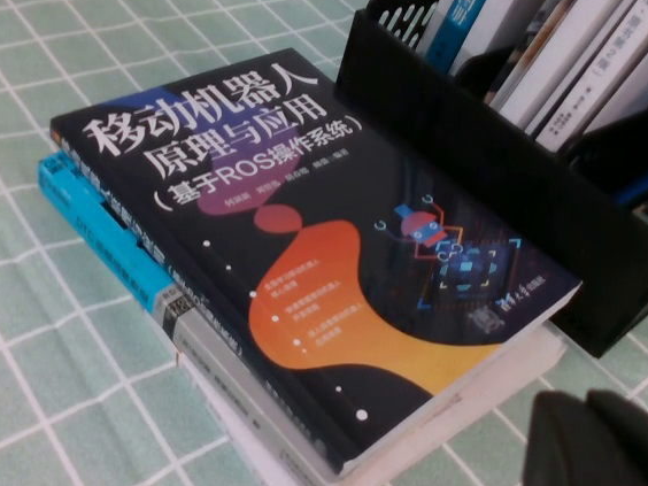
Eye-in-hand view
* **depth of the cyan book at pixel (100,234):** 32 cm
* **the spot at pixel (283,247) distance from viewpoint:** 32 cm
* **distance camera to the spot at pixel (213,149):** 35 cm
